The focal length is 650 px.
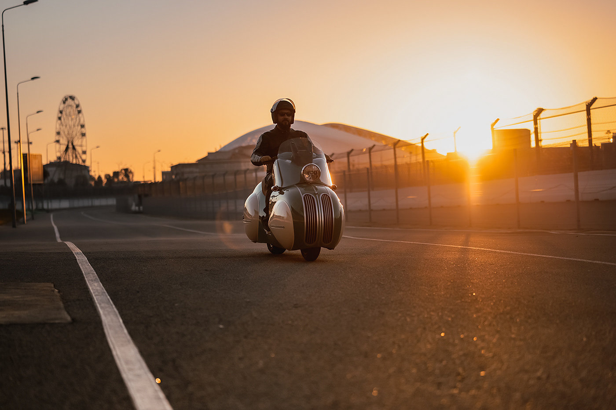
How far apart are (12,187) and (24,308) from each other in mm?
38637

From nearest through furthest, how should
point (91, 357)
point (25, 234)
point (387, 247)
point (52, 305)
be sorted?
point (91, 357), point (52, 305), point (387, 247), point (25, 234)

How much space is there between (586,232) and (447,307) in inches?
427

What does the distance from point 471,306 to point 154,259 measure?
4407 mm

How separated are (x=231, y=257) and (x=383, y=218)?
650 inches

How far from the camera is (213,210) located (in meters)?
44.6

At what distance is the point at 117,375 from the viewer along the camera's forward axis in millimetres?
2809

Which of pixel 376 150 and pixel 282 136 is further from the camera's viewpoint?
pixel 376 150

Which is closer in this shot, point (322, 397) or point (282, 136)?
point (322, 397)

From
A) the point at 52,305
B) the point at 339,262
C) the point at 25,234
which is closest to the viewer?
the point at 52,305

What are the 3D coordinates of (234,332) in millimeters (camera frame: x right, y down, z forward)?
(-409, 712, 3625)

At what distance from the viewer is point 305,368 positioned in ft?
9.61

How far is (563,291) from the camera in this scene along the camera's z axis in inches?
194

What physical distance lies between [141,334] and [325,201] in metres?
3.99

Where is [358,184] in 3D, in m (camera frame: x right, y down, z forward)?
(2.01, -0.82, 25.91)

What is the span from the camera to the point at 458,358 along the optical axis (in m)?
3.07

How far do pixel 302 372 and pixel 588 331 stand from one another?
173 cm

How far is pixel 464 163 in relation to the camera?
19.9 metres

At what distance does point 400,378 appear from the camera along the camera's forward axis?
9.12 ft

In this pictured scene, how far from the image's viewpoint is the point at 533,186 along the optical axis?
1753 centimetres

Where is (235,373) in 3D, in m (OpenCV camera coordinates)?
(-0.32, 0.74, 2.85)

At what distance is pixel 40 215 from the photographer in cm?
6794

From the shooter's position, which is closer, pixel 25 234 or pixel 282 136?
pixel 282 136
